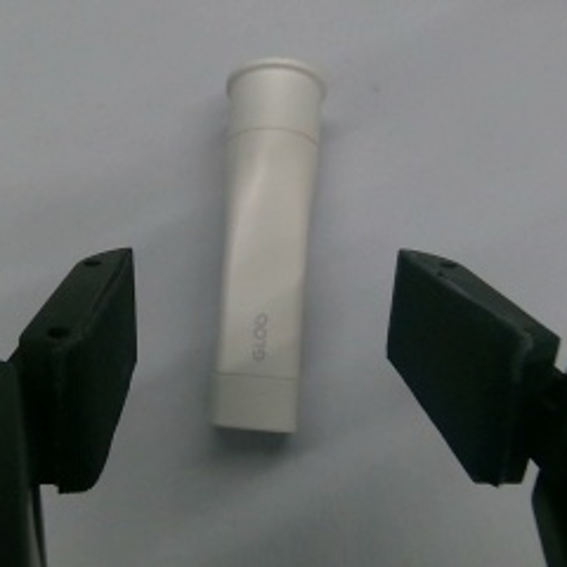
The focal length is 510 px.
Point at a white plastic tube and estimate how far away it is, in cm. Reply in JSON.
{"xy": [275, 88], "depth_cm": 12.3}
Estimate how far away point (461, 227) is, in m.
0.138
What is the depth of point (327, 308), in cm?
13.5
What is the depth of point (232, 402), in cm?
11.4
